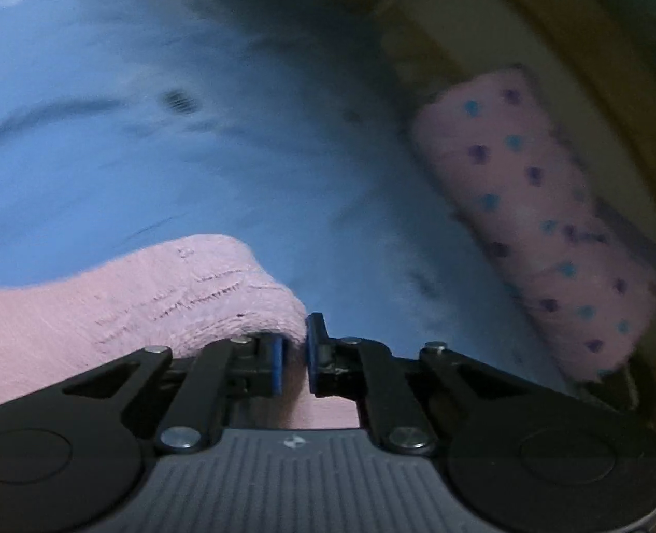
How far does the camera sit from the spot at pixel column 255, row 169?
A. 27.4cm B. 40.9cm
B. 40.9cm
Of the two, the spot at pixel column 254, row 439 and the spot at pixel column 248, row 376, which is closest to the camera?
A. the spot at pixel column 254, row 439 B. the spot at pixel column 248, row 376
A. the spot at pixel column 254, row 439
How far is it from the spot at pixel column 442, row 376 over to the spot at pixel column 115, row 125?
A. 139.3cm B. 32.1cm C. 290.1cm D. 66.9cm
B. 32.1cm
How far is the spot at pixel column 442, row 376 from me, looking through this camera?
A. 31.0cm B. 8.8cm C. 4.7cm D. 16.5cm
B. 8.8cm
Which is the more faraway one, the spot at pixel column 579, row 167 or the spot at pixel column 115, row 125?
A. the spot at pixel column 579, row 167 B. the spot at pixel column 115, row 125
A. the spot at pixel column 579, row 167
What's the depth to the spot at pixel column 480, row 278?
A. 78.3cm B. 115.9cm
A. 78.3cm
